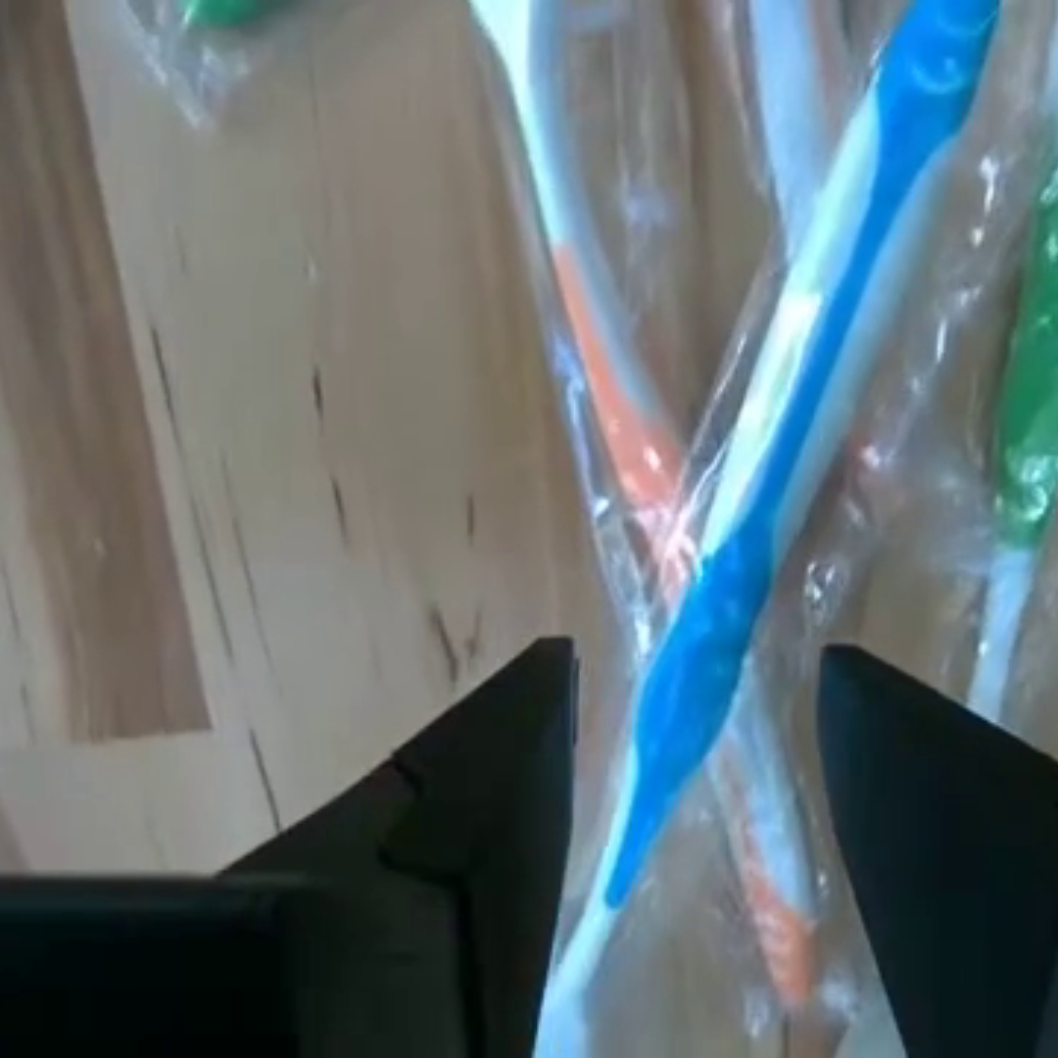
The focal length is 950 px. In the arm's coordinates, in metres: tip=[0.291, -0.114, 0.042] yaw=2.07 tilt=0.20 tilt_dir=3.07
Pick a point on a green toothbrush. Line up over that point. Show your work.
Green toothbrush: pixel (1044, 371)
Where the gripper would land: (677, 658)
Error right in the picture ≈ 0.055 m
Error up in the picture ≈ 0.037 m
Picture right, in the arm's axes = (cos(yaw), sin(yaw)) = (cos(2.07), sin(2.07)) = (-0.479, 0.878)
Picture up, in the arm's axes = (-sin(yaw), cos(yaw)) = (-0.878, -0.479)
Move = error right × picture right + error up × picture up = 0.055 × (-0.479, 0.878) + 0.037 × (-0.878, -0.479) = (-0.059, 0.031) m
New position = tip + move = (0.291, -0.114) + (-0.059, 0.031) = (0.232, -0.083) m
Length of the move = √((-0.059)² + 0.031²) = 0.067 m
Already lined up (within 0.02 m)? 0.067 ≥ 0.02, so no
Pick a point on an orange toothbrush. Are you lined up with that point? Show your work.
Orange toothbrush: pixel (606, 398)
Where the gripper would land: (677, 658)
Error right in the picture ≈ -0.009 m
Error up in the picture ≈ 0.033 m
Picture right, in the arm's axes = (cos(yaw), sin(yaw)) = (cos(2.07), sin(2.07)) = (-0.479, 0.878)
Picture up, in the arm's axes = (-sin(yaw), cos(yaw)) = (-0.878, -0.479)
Move = error right × picture right + error up × picture up = -0.009 × (-0.479, 0.878) + 0.033 × (-0.878, -0.479) = (-0.025, -0.024) m
New position = tip + move = (0.291, -0.114) + (-0.025, -0.024) = (0.266, -0.138) m
Length of the move = √((-0.025)² + (-0.024)²) = 0.035 m
Lined up (within 0.02 m)? 0.035 ≥ 0.02, so no
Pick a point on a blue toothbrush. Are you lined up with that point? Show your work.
Blue toothbrush: pixel (786, 504)
Where the gripper would land: (677, 658)
Error right in the picture ≈ 0.014 m
Error up in the picture ≈ 0.020 m
Picture right, in the arm's axes = (cos(yaw), sin(yaw)) = (cos(2.07), sin(2.07)) = (-0.479, 0.878)
Picture up, in the arm's axes = (-sin(yaw), cos(yaw)) = (-0.878, -0.479)
Move = error right × picture right + error up × picture up = 0.014 × (-0.479, 0.878) + 0.020 × (-0.878, -0.479) = (-0.024, 0.003) m
New position = tip + move = (0.291, -0.114) + (-0.024, 0.003) = (0.267, -0.111) m
Length of the move = √((-0.024)² + 0.003²) = 0.024 m
Lined up (within 0.02 m)? 0.024 ≥ 0.02, so no
